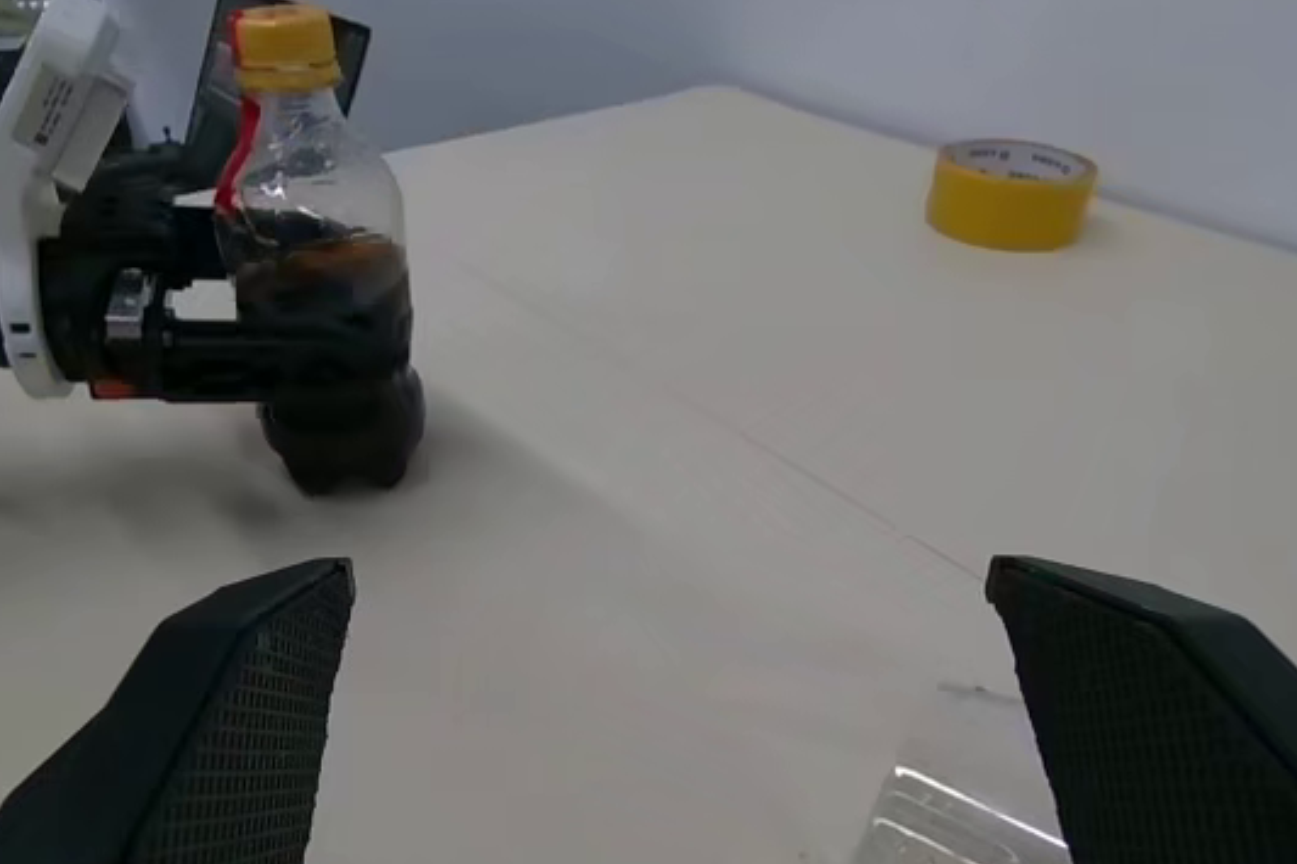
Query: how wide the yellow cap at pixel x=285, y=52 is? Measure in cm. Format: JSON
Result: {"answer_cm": 3.0}
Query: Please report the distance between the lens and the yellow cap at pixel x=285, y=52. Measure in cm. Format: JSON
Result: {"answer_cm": 28.5}
